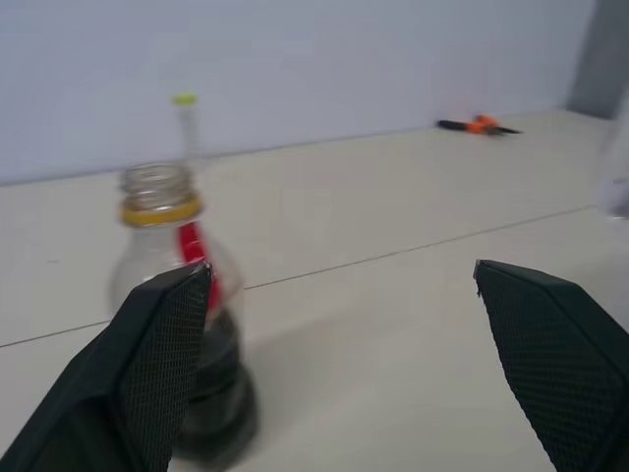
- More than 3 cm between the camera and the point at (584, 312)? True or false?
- true
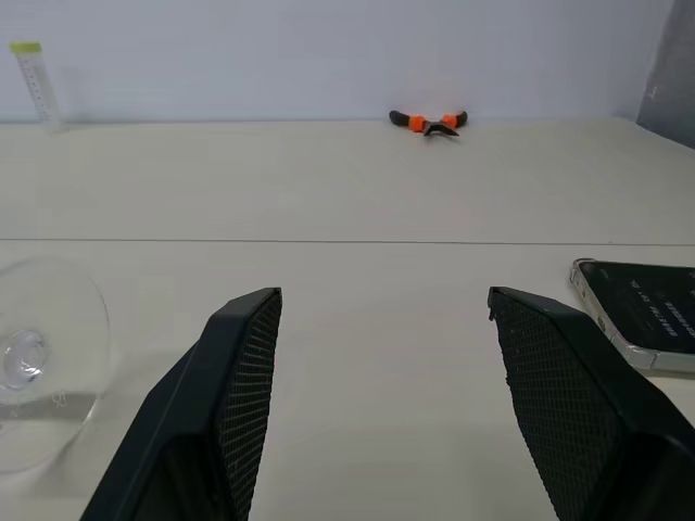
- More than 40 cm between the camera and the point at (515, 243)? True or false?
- false
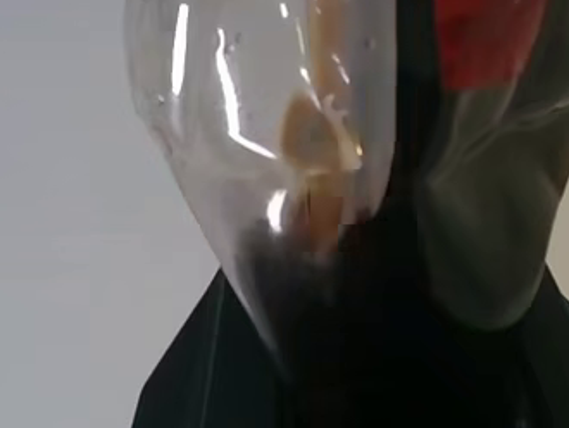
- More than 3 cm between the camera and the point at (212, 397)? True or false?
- true
